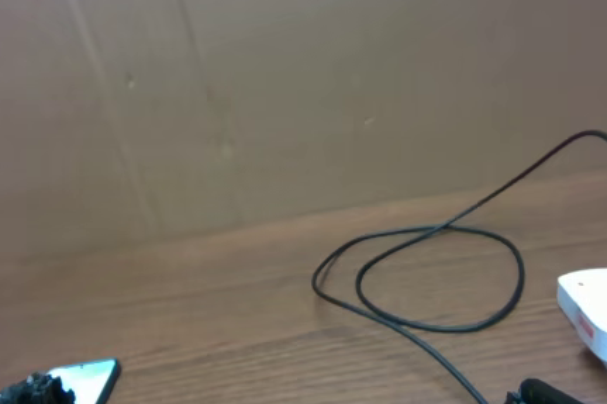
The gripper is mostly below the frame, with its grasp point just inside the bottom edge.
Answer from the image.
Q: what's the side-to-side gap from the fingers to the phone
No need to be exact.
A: Left 0.19 metres
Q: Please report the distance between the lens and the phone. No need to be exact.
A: Roughly 0.41 metres
